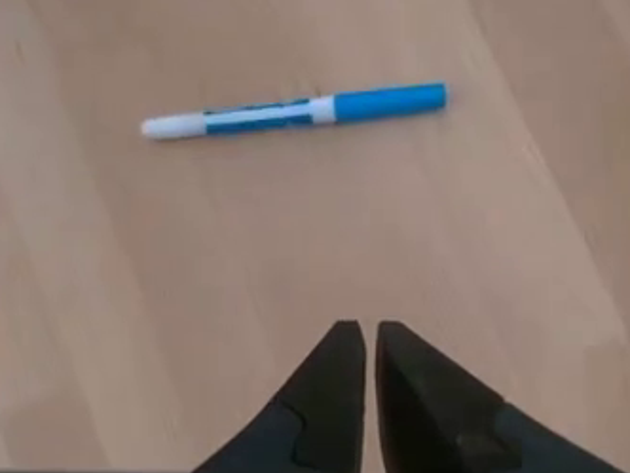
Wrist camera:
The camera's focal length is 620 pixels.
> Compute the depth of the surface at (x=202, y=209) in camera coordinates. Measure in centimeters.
roughly 28.4 cm
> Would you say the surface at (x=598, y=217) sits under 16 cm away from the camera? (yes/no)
no
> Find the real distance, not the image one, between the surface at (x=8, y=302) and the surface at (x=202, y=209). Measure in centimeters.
roughly 10.7 cm
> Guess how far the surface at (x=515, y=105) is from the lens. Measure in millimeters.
roughly 264 mm
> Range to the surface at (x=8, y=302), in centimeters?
roughly 29.7 cm
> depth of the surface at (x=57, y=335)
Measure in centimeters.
roughly 29.0 cm
